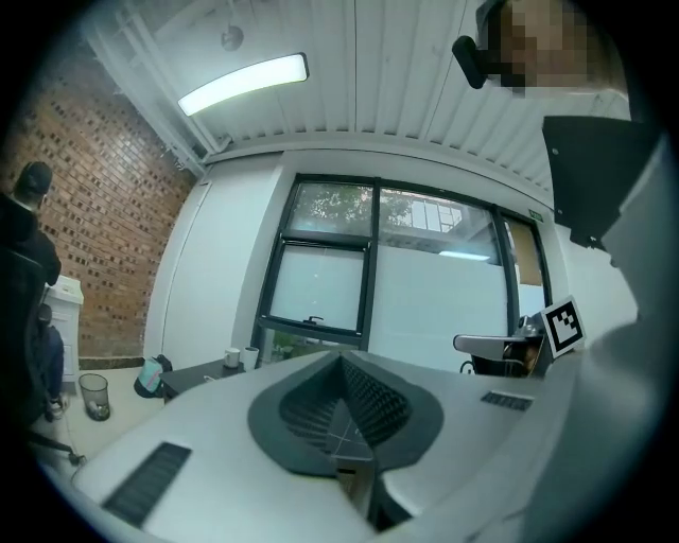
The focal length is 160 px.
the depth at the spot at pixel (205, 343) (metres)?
1.3
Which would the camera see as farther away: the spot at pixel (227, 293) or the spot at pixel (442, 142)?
spot at pixel (442, 142)
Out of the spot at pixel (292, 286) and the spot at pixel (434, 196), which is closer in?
spot at pixel (292, 286)
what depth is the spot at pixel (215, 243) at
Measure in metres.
1.7
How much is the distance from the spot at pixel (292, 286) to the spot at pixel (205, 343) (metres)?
1.2
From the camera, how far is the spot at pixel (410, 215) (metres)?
2.1
